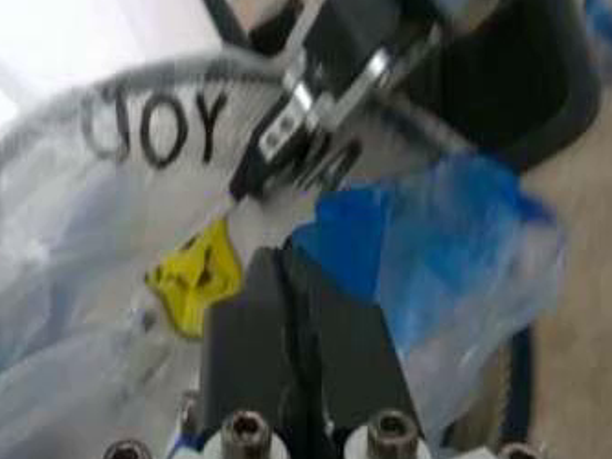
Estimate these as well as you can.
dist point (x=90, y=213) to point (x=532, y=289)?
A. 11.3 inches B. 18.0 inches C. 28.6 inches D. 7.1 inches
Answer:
D.
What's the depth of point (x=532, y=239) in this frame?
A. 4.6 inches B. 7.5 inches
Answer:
B.
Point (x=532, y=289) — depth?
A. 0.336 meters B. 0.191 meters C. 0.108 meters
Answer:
B.
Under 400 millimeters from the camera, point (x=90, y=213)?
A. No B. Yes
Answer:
B.
